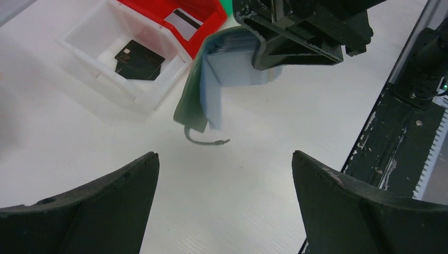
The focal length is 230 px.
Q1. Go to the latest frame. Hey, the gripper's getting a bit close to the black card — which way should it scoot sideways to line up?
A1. Left.

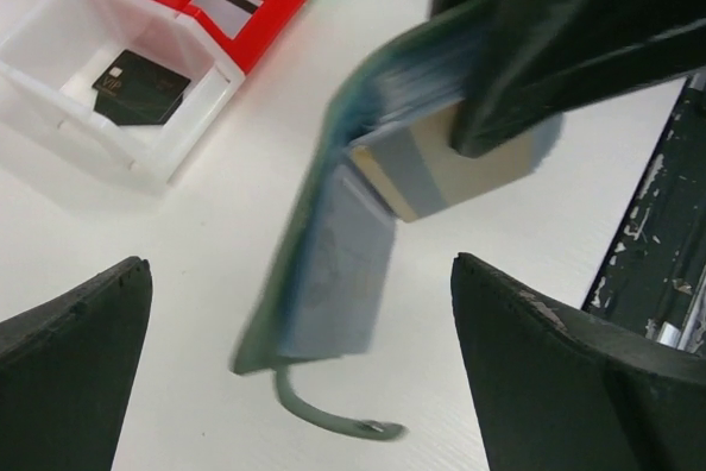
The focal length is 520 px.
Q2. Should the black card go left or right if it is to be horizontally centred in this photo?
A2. Right.

